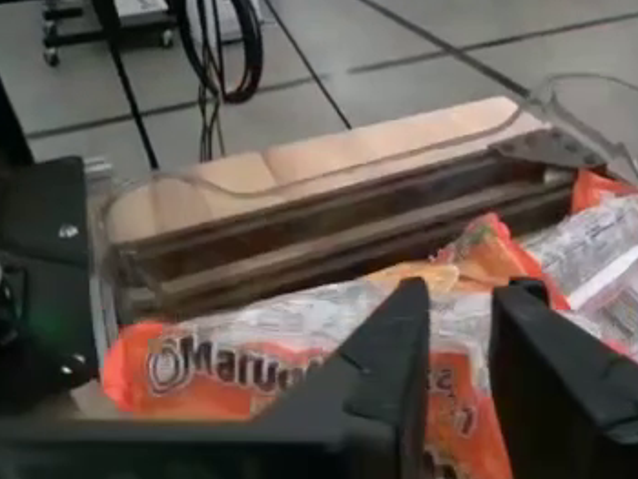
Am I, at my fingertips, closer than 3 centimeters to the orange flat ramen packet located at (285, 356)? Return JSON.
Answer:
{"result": false}
